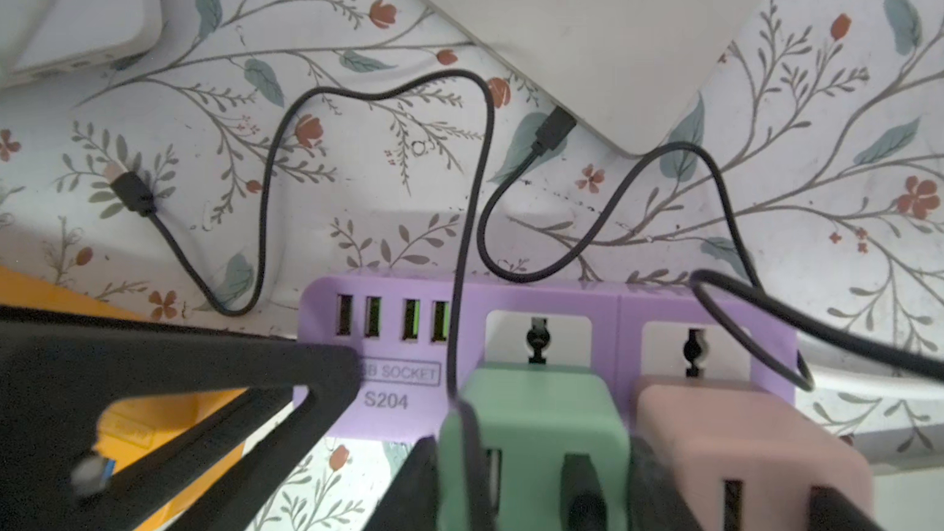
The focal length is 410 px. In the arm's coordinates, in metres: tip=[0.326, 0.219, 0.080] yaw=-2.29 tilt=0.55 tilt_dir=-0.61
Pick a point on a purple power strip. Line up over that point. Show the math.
Purple power strip: pixel (399, 407)
Where the gripper would land: (533, 465)
Gap right in the picture ≈ -0.045 m
Gap up in the picture ≈ 0.000 m
Picture right, in the arm's axes = (cos(yaw), sin(yaw)) = (cos(-2.29), sin(-2.29)) = (-0.659, -0.752)
Picture up, in the arm's axes = (-sin(yaw), cos(yaw)) = (0.752, -0.659)
Move = gap right × picture right + gap up × picture up = -0.045 × (-0.659, -0.752) + 0.000 × (0.752, -0.659) = (0.030, 0.034) m
Target = tip + move = (0.326, 0.219) + (0.030, 0.034) = (0.356, 0.253) m
Length of the move = √(0.030² + 0.034²) = 0.045 m
Already lined up (within 0.02 m)? 0.045 ≥ 0.02, so no
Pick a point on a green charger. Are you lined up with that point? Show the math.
Green charger: pixel (538, 425)
Where the gripper would land: (533, 465)
Gap right in the picture ≈ 0.001 m
Gap up in the picture ≈ 0.011 m
Picture right, in the arm's axes = (cos(yaw), sin(yaw)) = (cos(-2.29), sin(-2.29)) = (-0.659, -0.752)
Picture up, in the arm's axes = (-sin(yaw), cos(yaw)) = (0.752, -0.659)
Move = gap right × picture right + gap up × picture up = 0.001 × (-0.659, -0.752) + 0.011 × (0.752, -0.659) = (0.008, -0.008) m
Target = tip + move = (0.326, 0.219) + (0.008, -0.008) = (0.334, 0.211) m
Length of the move = √(0.008² + (-0.008)²) = 0.011 m
Lined up (within 0.02 m)? 0.011 < 0.02, so yes
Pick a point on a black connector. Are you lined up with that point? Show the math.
Black connector: pixel (130, 187)
Where the gripper would land: (533, 465)
Gap right in the picture ≈ -0.167 m
Gap up in the picture ≈ 0.071 m
Picture right, in the arm's axes = (cos(yaw), sin(yaw)) = (cos(-2.29), sin(-2.29)) = (-0.659, -0.752)
Picture up, in the arm's axes = (-sin(yaw), cos(yaw)) = (0.752, -0.659)
Move = gap right × picture right + gap up × picture up = -0.167 × (-0.659, -0.752) + 0.071 × (0.752, -0.659) = (0.163, 0.079) m
Target = tip + move = (0.326, 0.219) + (0.163, 0.079) = (0.489, 0.298) m
Length of the move = √(0.163² + 0.079²) = 0.181 m
Lined up (within 0.02 m)? 0.181 ≥ 0.02, so no
